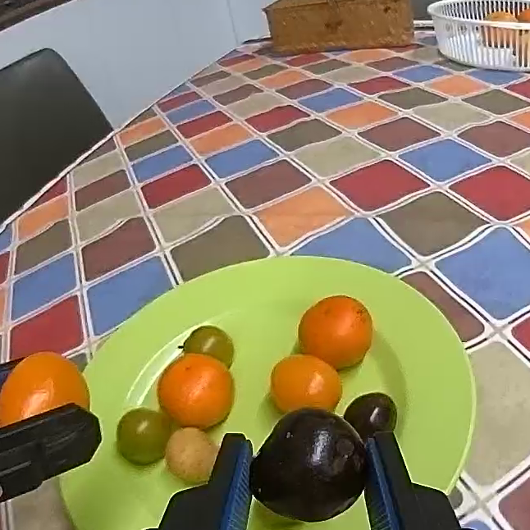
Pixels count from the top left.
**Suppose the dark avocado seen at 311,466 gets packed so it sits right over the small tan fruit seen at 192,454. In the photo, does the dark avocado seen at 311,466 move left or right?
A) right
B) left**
B

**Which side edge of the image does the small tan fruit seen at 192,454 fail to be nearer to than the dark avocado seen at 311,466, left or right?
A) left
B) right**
B

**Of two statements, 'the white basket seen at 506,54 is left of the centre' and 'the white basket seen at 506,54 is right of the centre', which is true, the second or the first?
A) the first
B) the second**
B

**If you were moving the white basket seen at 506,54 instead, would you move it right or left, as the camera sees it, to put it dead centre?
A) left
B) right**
A

